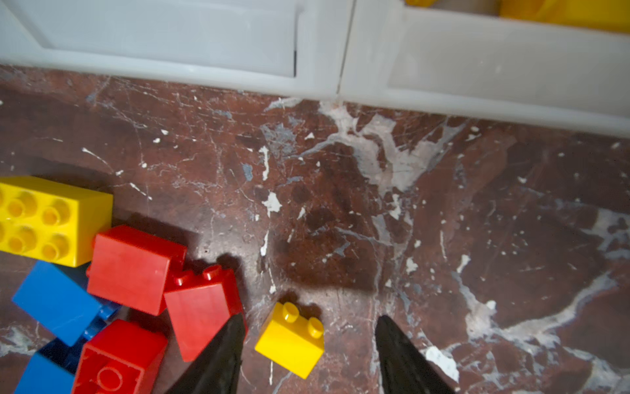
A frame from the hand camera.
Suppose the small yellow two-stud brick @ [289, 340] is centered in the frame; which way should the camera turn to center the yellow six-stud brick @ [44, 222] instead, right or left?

left

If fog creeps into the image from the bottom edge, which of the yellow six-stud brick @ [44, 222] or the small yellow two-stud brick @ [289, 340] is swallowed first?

the small yellow two-stud brick

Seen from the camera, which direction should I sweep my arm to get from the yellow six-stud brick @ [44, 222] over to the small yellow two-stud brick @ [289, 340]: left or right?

right

